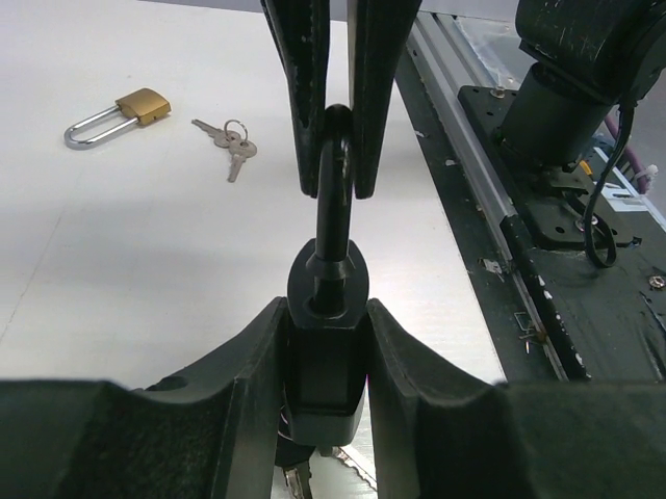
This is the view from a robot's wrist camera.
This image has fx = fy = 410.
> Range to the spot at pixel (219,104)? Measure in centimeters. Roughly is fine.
33 cm
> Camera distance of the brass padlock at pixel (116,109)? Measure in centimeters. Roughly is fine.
30 cm
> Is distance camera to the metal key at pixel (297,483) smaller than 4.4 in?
No
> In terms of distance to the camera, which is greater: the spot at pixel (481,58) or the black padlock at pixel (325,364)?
The spot at pixel (481,58)
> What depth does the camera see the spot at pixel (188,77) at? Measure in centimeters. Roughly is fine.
35 cm
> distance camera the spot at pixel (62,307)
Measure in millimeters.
196 mm
